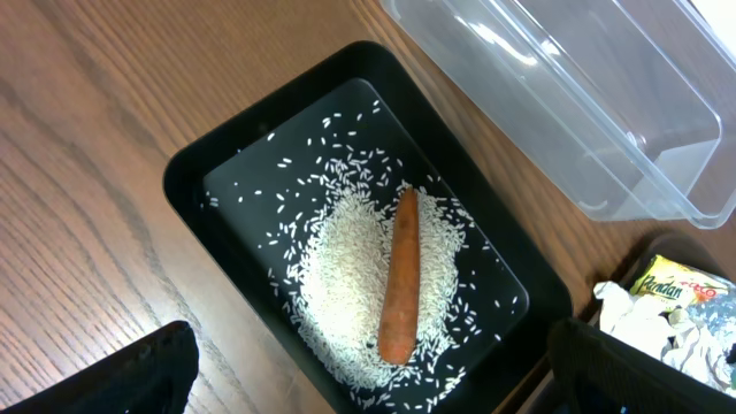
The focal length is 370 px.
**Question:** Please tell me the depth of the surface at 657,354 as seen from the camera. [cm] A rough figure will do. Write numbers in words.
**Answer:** Thirty-two centimetres

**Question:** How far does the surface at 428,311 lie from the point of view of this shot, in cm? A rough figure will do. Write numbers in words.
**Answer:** Thirty centimetres

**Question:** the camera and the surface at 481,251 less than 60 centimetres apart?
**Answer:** Yes

